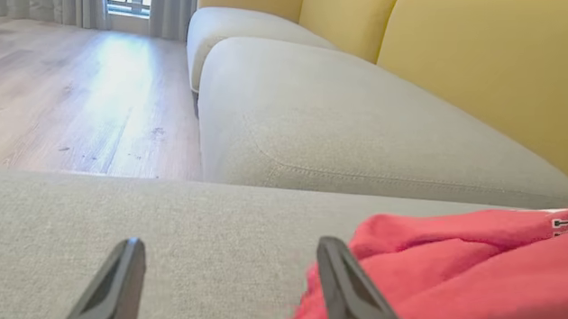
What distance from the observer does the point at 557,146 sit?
2.850ft

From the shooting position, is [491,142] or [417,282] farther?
[491,142]

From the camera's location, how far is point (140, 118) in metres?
1.677

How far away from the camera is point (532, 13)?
1.010 metres

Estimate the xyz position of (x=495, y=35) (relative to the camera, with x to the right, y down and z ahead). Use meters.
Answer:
(0.480, -0.280, 1.110)

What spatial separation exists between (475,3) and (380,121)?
0.631 metres

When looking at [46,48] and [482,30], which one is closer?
[482,30]

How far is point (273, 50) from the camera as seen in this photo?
130.1 cm

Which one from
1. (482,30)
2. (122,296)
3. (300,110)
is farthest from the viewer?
(482,30)

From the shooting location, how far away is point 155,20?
138.17 inches

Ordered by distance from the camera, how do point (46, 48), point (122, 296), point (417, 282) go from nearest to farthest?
point (122, 296) < point (417, 282) < point (46, 48)

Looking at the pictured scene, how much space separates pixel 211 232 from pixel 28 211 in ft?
0.438

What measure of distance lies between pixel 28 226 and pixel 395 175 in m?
0.485

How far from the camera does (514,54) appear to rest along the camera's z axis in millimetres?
1033

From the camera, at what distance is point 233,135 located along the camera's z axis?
0.754 m

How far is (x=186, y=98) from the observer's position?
6.729 ft

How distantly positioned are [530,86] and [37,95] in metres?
1.664

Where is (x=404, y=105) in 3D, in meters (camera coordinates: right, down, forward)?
(0.227, -0.100, 0.897)

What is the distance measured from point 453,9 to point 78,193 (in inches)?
48.01

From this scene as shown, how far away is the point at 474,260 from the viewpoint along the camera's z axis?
23.5 cm

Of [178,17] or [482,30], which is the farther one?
[178,17]

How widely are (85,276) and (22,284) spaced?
0.033 metres

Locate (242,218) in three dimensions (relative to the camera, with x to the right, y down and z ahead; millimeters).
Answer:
(-33, 46, 342)
